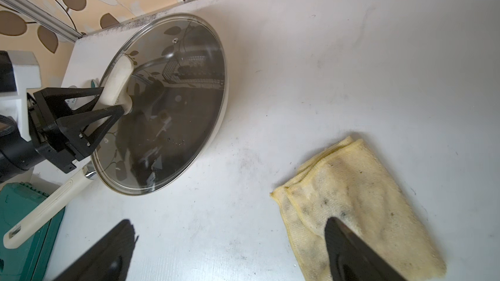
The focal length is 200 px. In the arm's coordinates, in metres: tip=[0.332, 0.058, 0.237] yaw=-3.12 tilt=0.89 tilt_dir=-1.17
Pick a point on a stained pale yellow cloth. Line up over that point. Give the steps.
Stained pale yellow cloth: pixel (366, 205)
Where the gripper would land: (287, 208)
Offset right in the image: about 0.094 m
Offset up in the image: about 0.006 m
Image right, in the arm's axes = (cos(yaw), sin(yaw)) = (cos(-3.12), sin(-3.12)) = (-1.000, -0.022)
Image up, in the arm's axes = (-sin(yaw), cos(yaw)) = (0.022, -1.000)
Move = offset right * image right + offset up * image up = 0.094 * (-1.000, -0.022) + 0.006 * (0.022, -1.000) = (-0.094, -0.008) m
Target = tip + move = (0.332, 0.058) + (-0.094, -0.008) = (0.238, 0.050) m
Length of the move = sqrt((-0.094)^2 + (-0.008)^2) = 0.094 m
Already lined up (within 0.02 m)? 0.094 >= 0.02, so no
